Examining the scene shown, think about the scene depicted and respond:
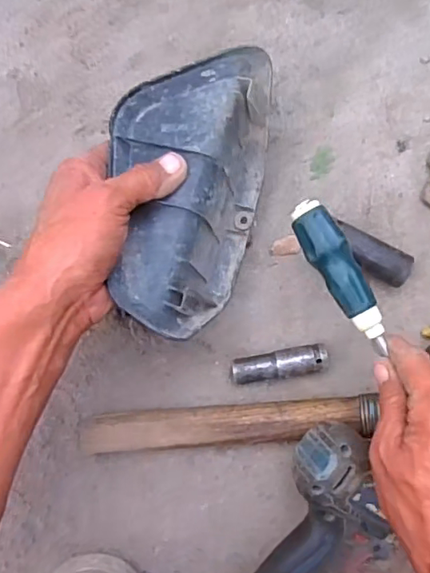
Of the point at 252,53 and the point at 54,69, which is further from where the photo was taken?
the point at 54,69

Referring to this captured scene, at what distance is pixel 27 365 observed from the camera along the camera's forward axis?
32.9cm

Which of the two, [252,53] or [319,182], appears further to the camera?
[319,182]

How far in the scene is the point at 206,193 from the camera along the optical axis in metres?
0.374

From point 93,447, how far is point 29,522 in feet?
0.299

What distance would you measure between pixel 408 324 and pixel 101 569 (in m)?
0.314

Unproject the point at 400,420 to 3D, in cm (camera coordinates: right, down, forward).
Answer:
(11.6, 8.4, 33.9)

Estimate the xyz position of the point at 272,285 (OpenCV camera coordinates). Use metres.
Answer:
(0.048, -0.001, 0.454)

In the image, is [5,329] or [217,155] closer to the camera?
[5,329]

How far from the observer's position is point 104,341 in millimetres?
446

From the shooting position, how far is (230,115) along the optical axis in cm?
38.0

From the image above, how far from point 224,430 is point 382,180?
24.2cm

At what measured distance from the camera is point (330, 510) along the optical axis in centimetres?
39.0

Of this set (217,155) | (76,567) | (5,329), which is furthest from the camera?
(76,567)

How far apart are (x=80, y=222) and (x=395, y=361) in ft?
0.720

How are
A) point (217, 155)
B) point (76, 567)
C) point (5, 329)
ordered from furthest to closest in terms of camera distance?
1. point (76, 567)
2. point (217, 155)
3. point (5, 329)

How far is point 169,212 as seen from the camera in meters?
0.365

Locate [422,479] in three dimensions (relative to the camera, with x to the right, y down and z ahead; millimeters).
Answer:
(119, 111, 308)

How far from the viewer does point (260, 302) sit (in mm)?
455

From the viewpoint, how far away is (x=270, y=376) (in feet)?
1.438

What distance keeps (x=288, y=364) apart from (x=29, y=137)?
27.1cm

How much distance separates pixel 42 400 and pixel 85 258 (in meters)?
0.094

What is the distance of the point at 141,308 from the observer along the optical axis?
35.0 centimetres
